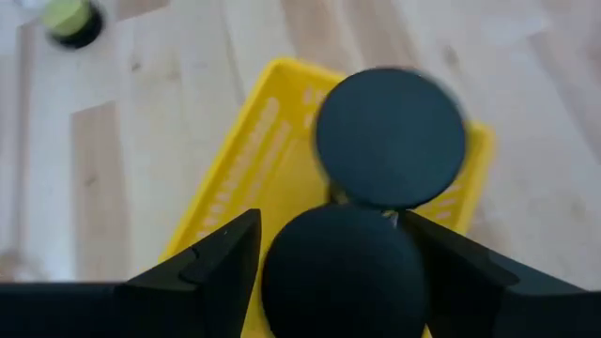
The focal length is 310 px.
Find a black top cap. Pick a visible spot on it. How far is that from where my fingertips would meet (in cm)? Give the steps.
Where the fingertips would meet: at (330, 221), depth ≈ 10.9 cm
Black top cap: at (391, 131), depth ≈ 9.1 cm
Ahead = object depth − fingertip depth = 9.1 − 10.9 = -1.8 cm
Right of the fingertips ≈ 1.7 cm
Down from the fingertips ≈ -3.0 cm
Total distance = √(ahead² + right² + down²) = √((-1.8)² + 1.7² + (-3.0)²) = 3.9 cm
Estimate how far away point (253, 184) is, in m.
0.178
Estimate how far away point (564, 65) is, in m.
0.198
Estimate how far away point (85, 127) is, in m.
0.227
